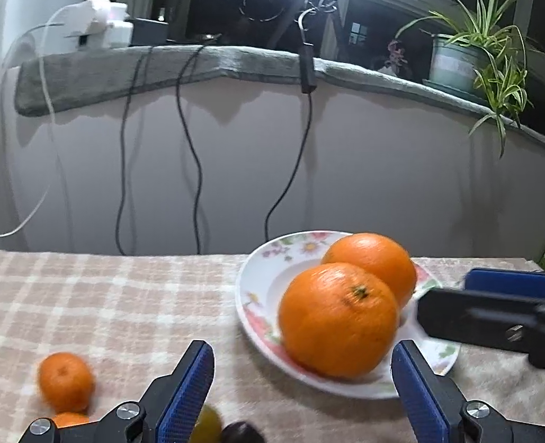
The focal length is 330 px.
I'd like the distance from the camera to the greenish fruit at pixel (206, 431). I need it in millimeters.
That's 141mm.
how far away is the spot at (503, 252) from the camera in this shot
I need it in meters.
It's about 0.630m away.
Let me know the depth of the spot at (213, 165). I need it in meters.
Roughly 0.454m.
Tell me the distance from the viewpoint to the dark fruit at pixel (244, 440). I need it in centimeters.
I'd say 14.1cm.
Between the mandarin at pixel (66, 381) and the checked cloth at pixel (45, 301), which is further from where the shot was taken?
The checked cloth.
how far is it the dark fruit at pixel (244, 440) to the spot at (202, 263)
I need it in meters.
About 0.184m apart.
